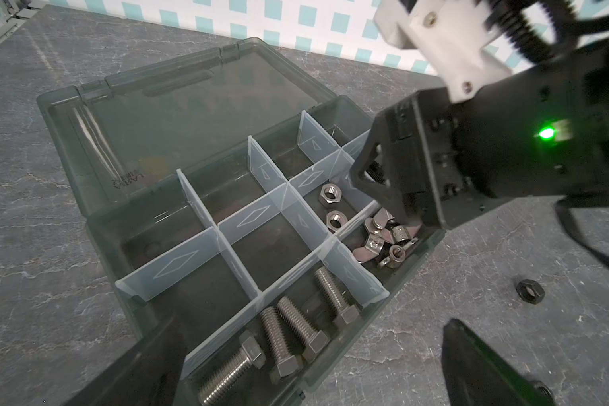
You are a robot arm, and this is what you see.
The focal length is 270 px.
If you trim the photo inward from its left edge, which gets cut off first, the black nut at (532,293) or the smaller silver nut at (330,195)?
The smaller silver nut.

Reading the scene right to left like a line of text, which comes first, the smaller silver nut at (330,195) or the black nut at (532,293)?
The black nut.

